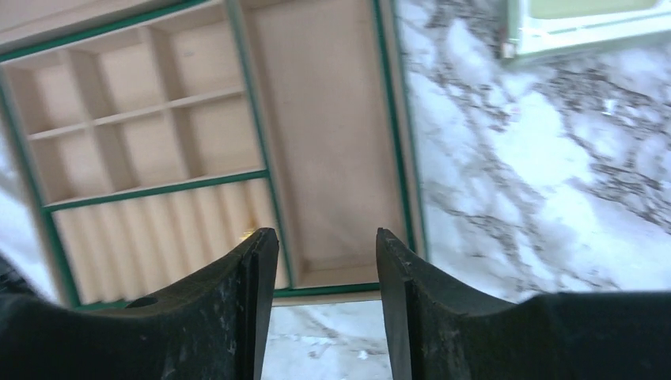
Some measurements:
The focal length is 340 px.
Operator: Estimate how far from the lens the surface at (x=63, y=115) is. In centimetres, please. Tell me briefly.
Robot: From where the picture was taken, the surface at (x=63, y=115) is about 20 centimetres away.
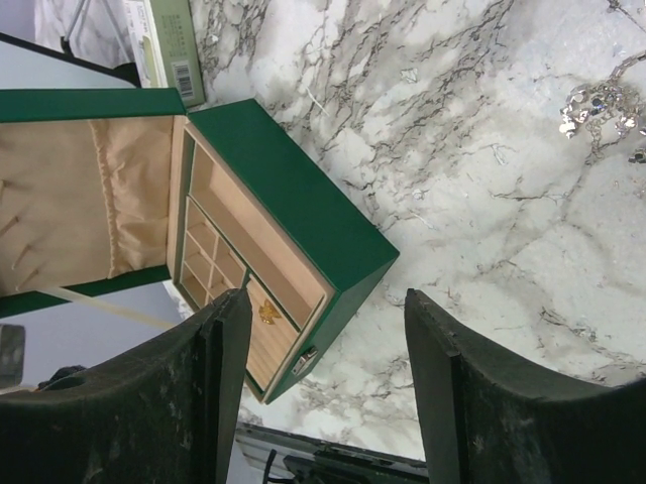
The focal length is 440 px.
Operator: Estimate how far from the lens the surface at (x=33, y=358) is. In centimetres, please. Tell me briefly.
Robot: From where the picture was taken, the surface at (x=33, y=358) is about 67 centimetres away.
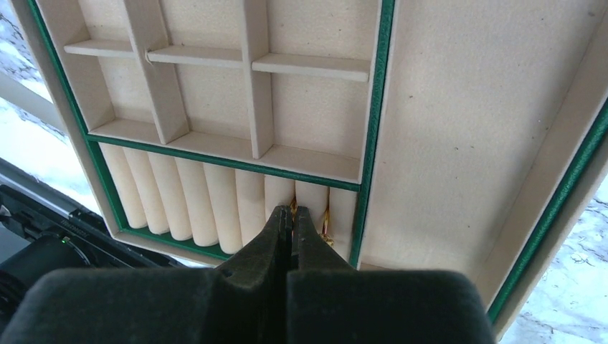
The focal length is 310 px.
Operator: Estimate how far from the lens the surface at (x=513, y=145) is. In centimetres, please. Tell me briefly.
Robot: From where the picture was taken, the surface at (x=513, y=145) is about 12 centimetres away.
